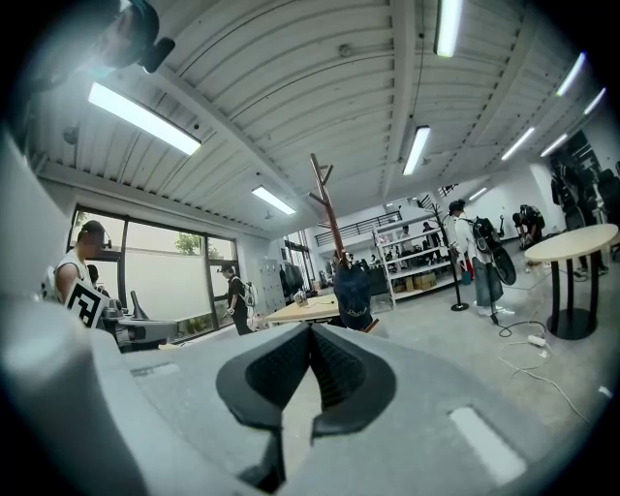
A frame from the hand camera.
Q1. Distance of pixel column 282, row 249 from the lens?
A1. Roughly 195.2 inches from the viewpoint.

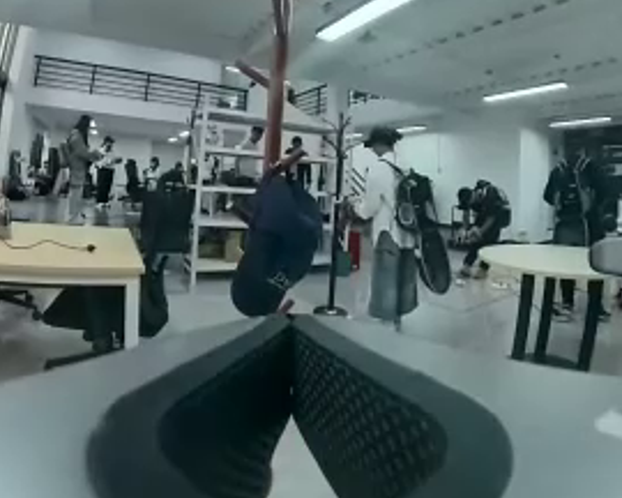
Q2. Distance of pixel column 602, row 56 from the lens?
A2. Roughly 124.3 inches from the viewpoint.

